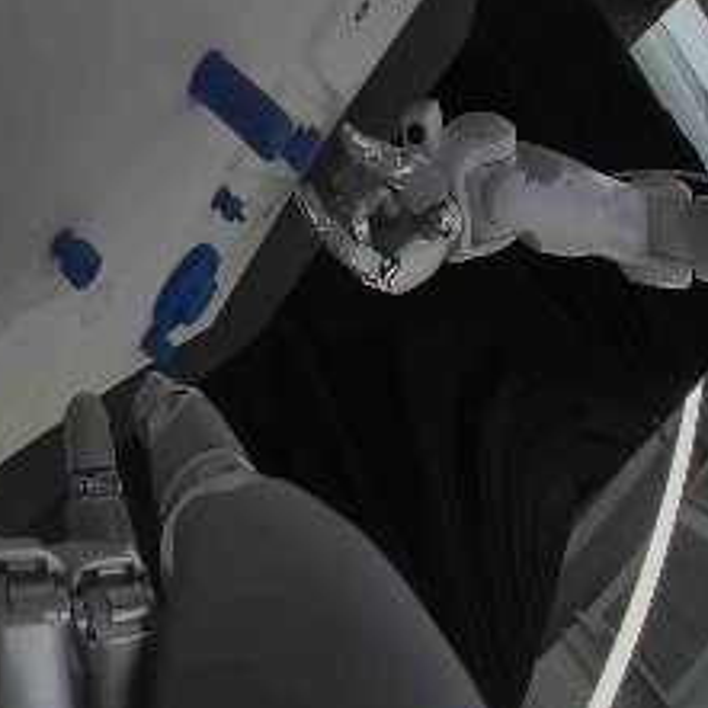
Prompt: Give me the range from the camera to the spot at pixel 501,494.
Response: Roughly 47.3 in

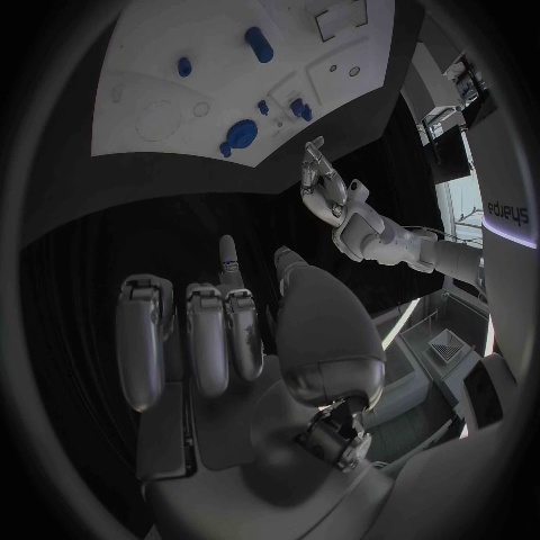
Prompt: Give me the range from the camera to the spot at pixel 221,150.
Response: Roughly 10.3 in

